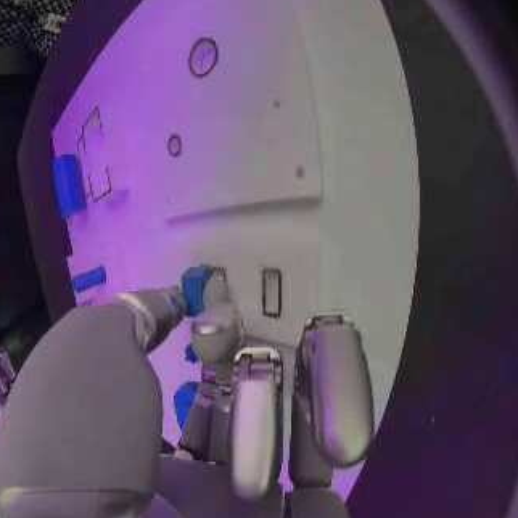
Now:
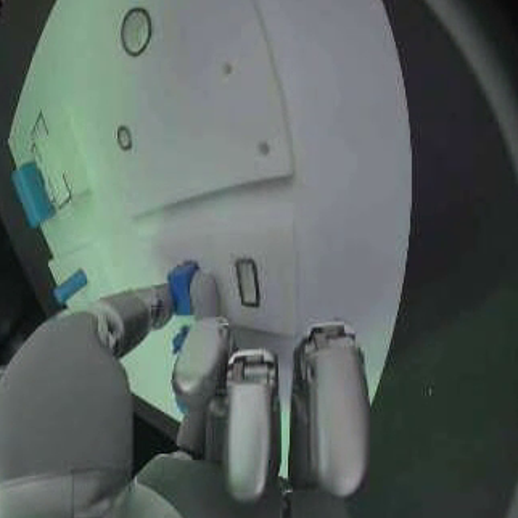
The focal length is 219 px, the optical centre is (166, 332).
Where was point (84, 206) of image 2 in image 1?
[119, 204]
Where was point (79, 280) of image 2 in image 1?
[97, 277]
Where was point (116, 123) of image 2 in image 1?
[169, 130]
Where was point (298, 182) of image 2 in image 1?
[325, 206]
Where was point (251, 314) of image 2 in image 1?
[270, 324]
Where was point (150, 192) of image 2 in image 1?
[190, 197]
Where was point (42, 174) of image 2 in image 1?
[82, 167]
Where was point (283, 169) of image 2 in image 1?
[314, 192]
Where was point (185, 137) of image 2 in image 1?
[232, 153]
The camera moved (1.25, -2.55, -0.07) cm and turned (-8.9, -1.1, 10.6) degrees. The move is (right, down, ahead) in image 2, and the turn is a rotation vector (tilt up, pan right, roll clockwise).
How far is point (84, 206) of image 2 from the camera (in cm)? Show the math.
Same point in image 1: (119, 204)
Lens distortion: too large to triangulate
Depth ≈ 18.2 cm
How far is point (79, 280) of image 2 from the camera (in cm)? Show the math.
Same point in image 1: (97, 277)
Lens distortion: too large to triangulate
Depth ≈ 22.2 cm
